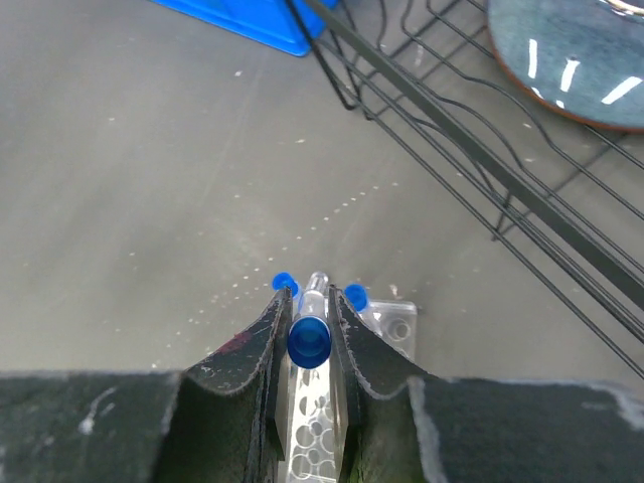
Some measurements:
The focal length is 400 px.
Query: Tell me the distance from the viewpoint to point column 319, row 442. In cm, please. Return JSON.
Result: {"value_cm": 28.6}
Query: what's the real distance point column 370, row 129 to point column 122, row 192
In cm, please. Return JSON.
Result: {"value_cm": 26.4}
Query: How far into the scene is point column 350, row 153, counting from the camera? In cm, please. Return JSON.
Result: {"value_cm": 34.2}
Query: Can you tell how far point column 293, row 436 is from the camera? In cm, please. Return JSON.
Result: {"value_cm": 29.1}
Query: I need the actual distance from point column 293, row 436 to point column 482, row 213, not the on-screen one. In cm, please. Return JSON.
Result: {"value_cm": 21.8}
Query: Who's closer to the camera, point column 594, row 119 or point column 122, row 192? Return JSON.
Result: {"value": "point column 594, row 119"}
